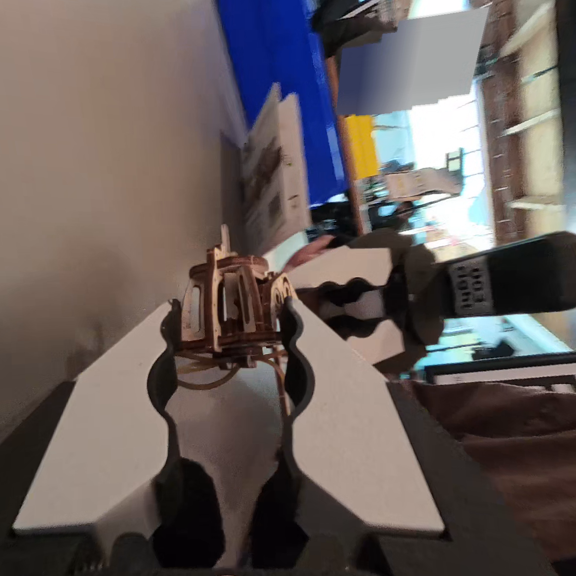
Q1. Let me know whether point (263, 32) is farther from the camera than 9 in.
A1. yep

Q2. Let me know whether point (51, 464) is farther from the camera than 4 in.
A2. nope

Q3. Let me know whether point (374, 270) is farther from the camera than 6 in.
A3. yep

Q4. Let me know whether point (222, 335) is farther from the camera than 2.4 in.
A4. yep

Q5. Let me know whether point (156, 175) is farther from the camera than 7 in.
A5. yep

Q6. Let me know whether point (362, 30) is farther from the camera than 180 in.
A6. nope

